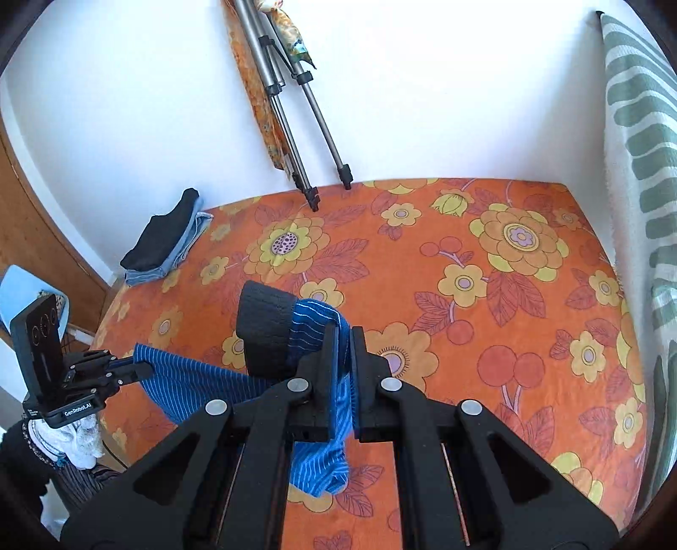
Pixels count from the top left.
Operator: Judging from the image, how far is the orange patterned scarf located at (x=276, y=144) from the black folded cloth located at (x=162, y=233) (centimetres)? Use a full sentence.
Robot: The direct distance between the orange patterned scarf located at (x=276, y=144) and the black folded cloth located at (x=162, y=233) works out to 39.1 cm.
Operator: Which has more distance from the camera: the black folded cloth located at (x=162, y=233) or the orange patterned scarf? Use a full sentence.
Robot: Ranking the orange patterned scarf and the black folded cloth located at (x=162, y=233) by depth, the farther comes out as the black folded cloth.
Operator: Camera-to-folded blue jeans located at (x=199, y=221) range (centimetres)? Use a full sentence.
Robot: The range from the camera to the folded blue jeans located at (x=199, y=221) is 61.6 cm.
